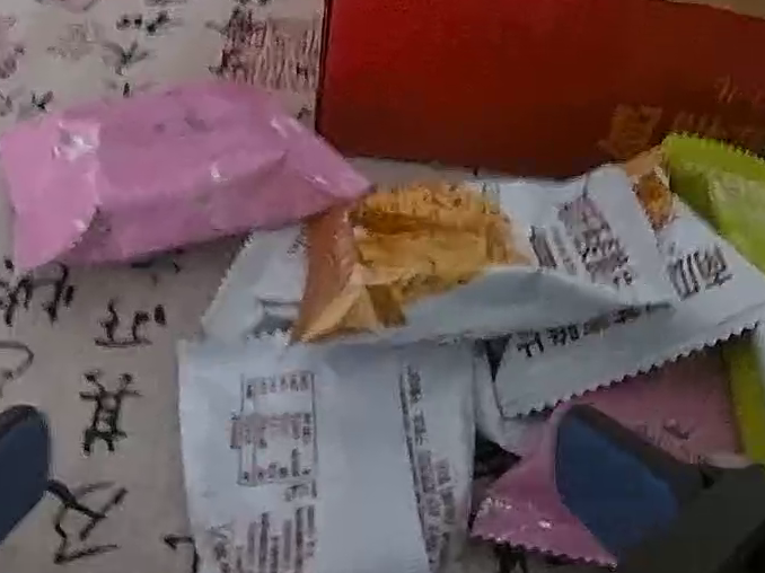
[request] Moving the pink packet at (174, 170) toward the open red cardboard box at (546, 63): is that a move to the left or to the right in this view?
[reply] Right.
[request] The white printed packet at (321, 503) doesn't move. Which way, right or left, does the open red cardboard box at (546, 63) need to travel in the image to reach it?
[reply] Left.
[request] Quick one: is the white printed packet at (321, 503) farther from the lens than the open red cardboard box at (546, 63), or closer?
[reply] Closer.
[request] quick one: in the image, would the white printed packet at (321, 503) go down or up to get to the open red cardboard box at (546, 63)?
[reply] Up.
